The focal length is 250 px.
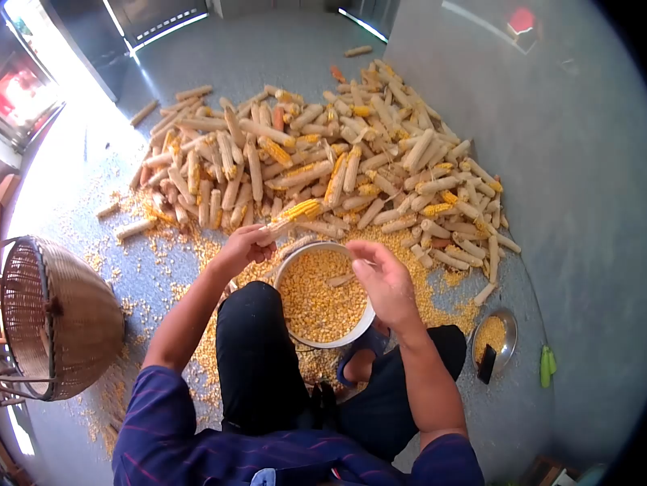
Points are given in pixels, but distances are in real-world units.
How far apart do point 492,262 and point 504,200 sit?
332 millimetres

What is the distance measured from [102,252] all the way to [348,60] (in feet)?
4.97

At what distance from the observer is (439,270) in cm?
89.1

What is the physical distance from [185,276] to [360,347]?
63.6 cm

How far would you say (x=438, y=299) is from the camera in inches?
34.12

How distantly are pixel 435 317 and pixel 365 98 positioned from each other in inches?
37.03

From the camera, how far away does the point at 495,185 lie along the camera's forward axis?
88.8cm

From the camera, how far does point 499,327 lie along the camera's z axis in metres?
0.86

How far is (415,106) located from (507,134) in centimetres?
46.0

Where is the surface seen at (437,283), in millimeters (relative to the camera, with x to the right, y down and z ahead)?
(442, 152, 878)

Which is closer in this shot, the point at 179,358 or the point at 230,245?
the point at 179,358

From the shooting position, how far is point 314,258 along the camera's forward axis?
0.63m

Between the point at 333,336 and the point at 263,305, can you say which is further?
the point at 333,336

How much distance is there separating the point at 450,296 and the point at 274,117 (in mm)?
927

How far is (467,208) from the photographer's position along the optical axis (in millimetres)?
741

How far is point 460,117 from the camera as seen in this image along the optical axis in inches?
36.15

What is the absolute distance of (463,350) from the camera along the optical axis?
0.38 m

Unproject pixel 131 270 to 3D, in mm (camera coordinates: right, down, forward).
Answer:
(-727, 104, 739)

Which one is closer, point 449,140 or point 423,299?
point 423,299

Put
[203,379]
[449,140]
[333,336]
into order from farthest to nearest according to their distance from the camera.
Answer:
[449,140] > [203,379] > [333,336]

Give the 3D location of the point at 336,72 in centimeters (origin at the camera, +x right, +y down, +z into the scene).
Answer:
(8.5, -83.6, 101.5)

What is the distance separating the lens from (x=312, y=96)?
986 millimetres

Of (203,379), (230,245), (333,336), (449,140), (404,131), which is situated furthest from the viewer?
(449,140)
